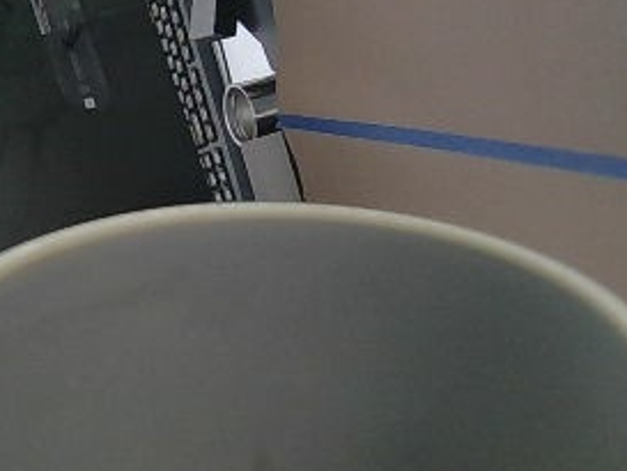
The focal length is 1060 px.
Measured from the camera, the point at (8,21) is 718 millimeters away.
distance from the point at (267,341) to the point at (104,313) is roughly 24 millimeters
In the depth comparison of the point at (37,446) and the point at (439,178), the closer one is the point at (37,446).
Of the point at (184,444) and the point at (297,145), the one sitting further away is the point at (297,145).
